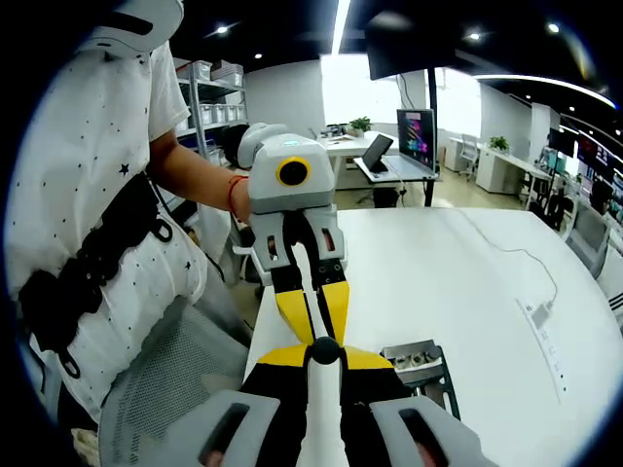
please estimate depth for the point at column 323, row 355 11.5 cm
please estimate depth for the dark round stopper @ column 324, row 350 11.6 cm
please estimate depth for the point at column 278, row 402 5.1 cm
